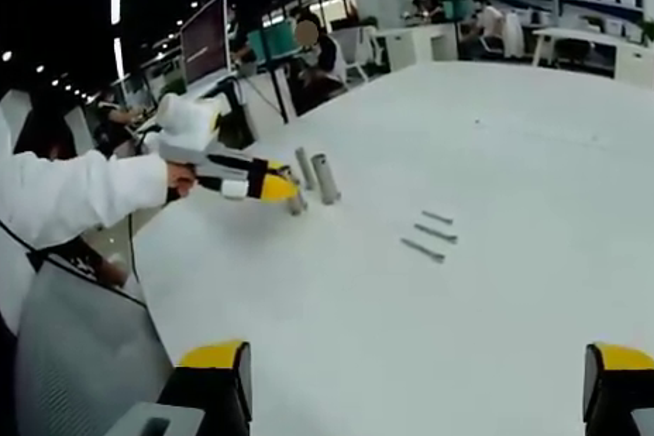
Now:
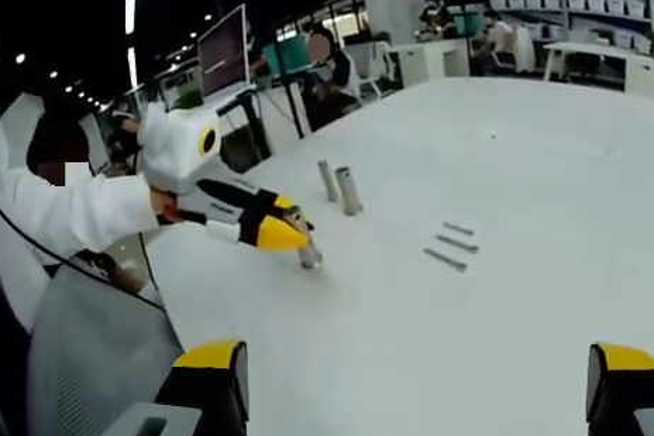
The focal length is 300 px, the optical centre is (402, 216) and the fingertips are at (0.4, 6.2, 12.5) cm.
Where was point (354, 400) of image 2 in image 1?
[335, 395]
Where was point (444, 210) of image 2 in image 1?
[427, 197]
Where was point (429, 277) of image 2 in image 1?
[410, 268]
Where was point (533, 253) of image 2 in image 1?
[517, 243]
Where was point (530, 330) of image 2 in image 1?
[514, 325]
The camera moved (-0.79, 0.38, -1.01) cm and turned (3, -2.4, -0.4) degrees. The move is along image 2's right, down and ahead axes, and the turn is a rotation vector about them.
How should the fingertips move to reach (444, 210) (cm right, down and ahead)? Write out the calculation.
Same point in image 1: (427, 197)
Lens distortion: small
With the camera's turn undone = (427, 197) rotated by (-3, 2.4, 0.4) degrees = (440, 213)
Disparity in x = 440 - 444 = -4 px, too small to triangulate
Depth by eye ≈ 37.3 cm
Right of the camera = (x - centre x) × depth / focal length = (444 - 402) × 37.3 / 300 = 5.2 cm
Down from the camera = (y - centre y) × depth / focal length = (210 - 216) × 37.3 / 300 = -0.7 cm
Offset = (right, down, depth) - fingertips = (5.2, -0.7, 37.3) - (0.4, 6.2, 12.5) = (4.8, -6.9, 24.8) cm
Between the fingers? no
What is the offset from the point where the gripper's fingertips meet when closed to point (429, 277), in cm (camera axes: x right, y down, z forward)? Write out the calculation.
Same point in image 1: (410, 268)
Lens distortion: small
With the camera's turn undone = (410, 268) rotated by (-3, 2.4, 0.4) degrees = (422, 285)
Disparity in y = 285 - 277 = 8 px, too small to triangulate
Depth by eye ≈ 28.6 cm
Right of the camera = (x - centre x) × depth / focal length = (429 - 402) × 28.6 / 300 = 2.6 cm
Down from the camera = (y - centre y) × depth / focal length = (277 - 216) × 28.6 / 300 = 5.8 cm
Offset = (right, down, depth) - fingertips = (2.6, 5.8, 28.6) - (0.4, 6.2, 12.5) = (2.2, -0.4, 16.1) cm
Between the fingers? no
